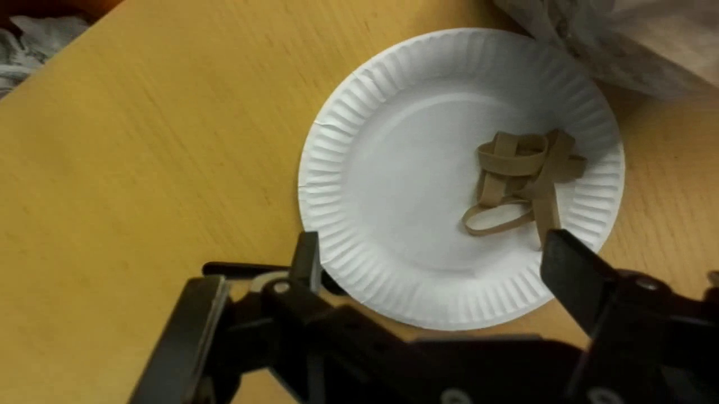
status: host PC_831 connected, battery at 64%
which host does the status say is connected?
the connected host is PC_831.

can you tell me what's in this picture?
a white paper plate with some tan rubber bands on it sits on a wooden table, with a black gripper reaching in from the bottom and a crinkled clear plastic bag in the top right.

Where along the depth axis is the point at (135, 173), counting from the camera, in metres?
0.32

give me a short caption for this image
a gripper over a paper plate holding tan rubber bands.

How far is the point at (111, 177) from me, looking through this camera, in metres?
0.33

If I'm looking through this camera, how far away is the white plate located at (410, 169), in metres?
0.31

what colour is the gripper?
black

